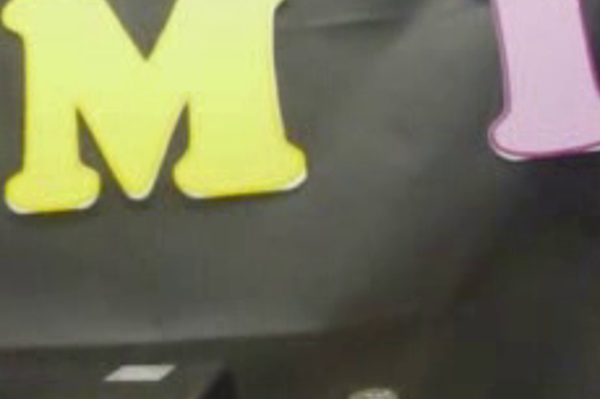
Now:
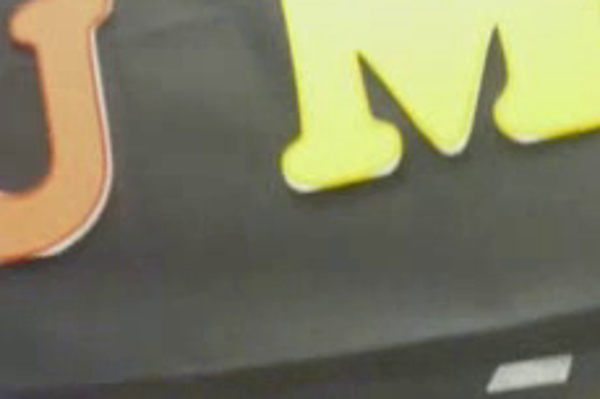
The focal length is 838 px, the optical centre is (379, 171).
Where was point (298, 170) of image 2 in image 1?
[17, 196]
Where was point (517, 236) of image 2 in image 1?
[181, 271]
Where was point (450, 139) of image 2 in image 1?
[136, 187]
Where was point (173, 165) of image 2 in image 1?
out of view
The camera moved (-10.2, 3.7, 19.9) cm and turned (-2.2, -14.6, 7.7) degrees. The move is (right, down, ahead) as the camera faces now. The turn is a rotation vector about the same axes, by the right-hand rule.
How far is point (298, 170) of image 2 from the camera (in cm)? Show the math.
Match in image 1: (17, 196)
Lens distortion: too large to triangulate
Depth by eye ≈ 78.8 cm
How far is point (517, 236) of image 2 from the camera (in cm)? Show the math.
Match in image 1: (181, 271)
Lens distortion: too large to triangulate
Depth by eye ≈ 73.7 cm
